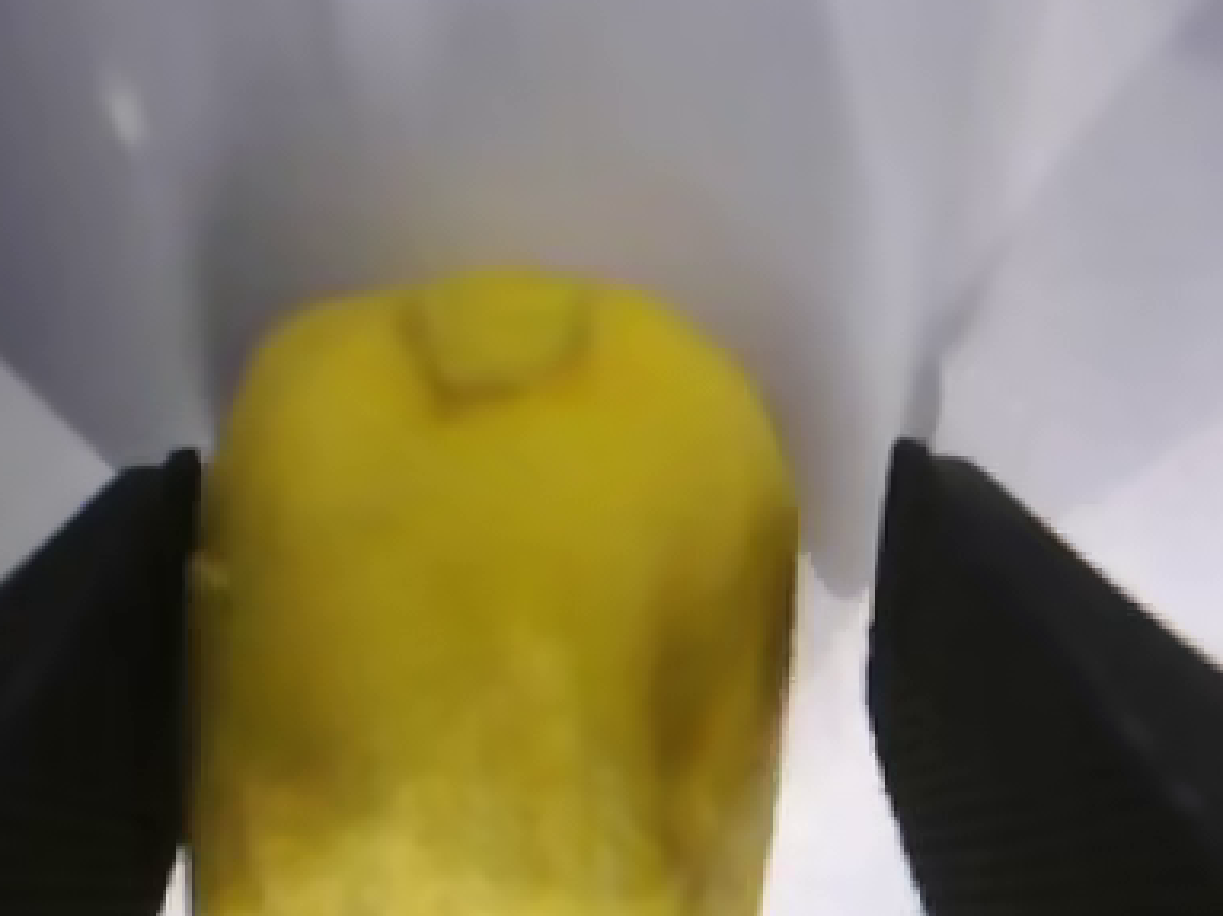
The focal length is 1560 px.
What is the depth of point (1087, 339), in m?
0.129
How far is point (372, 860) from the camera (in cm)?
10.1
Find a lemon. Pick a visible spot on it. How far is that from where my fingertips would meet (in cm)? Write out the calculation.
Where the fingertips would meet: pixel (531, 566), depth ≈ 12.1 cm
Lemon: pixel (493, 576), depth ≈ 10.3 cm
Forward = object depth − fingertip depth = 10.3 − 12.1 = -1.8 cm
Right of the fingertips ≈ -0.2 cm
Down from the fingertips ≈ -0.3 cm
Distance = √(forward² + right² + down²) = √((-1.8)² + (-0.2)² + (-0.3)²) = 1.8 cm
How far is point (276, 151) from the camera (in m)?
0.132
